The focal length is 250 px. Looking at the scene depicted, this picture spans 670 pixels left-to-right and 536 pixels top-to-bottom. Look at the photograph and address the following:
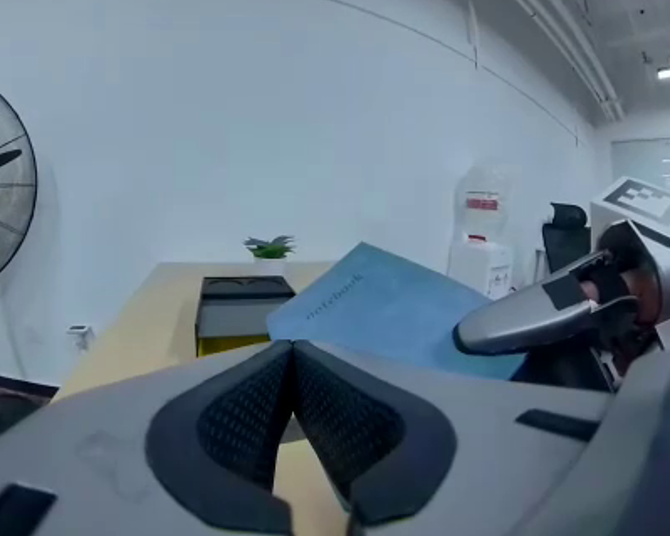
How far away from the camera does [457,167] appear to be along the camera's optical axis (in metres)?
1.476

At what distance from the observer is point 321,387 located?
9.0 cm

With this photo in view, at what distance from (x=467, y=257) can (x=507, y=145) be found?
3.548 ft

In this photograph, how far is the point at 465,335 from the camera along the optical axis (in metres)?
0.145

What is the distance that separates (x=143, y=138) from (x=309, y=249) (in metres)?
0.856

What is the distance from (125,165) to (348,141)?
988 mm

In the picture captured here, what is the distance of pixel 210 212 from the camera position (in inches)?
36.12

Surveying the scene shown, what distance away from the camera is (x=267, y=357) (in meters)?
0.096

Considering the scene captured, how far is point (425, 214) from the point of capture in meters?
1.424

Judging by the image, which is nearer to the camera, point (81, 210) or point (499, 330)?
point (499, 330)

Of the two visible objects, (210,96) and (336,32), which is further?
(336,32)

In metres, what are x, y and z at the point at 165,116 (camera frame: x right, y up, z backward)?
(-0.651, 0.576, -0.729)

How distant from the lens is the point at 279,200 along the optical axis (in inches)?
40.65

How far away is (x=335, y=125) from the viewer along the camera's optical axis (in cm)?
105.6

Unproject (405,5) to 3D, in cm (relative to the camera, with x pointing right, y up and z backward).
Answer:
(52.9, 156.4, -106.9)

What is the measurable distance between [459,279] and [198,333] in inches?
60.34

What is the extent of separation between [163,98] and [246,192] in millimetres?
525

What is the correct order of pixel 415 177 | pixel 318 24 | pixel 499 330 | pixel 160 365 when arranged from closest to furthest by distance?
pixel 499 330, pixel 160 365, pixel 318 24, pixel 415 177

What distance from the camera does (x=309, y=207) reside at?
1.102 metres

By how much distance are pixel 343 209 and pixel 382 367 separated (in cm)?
113.2

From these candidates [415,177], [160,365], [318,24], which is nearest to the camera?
[160,365]

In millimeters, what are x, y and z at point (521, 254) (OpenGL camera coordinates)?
(1659, 59, -2091)
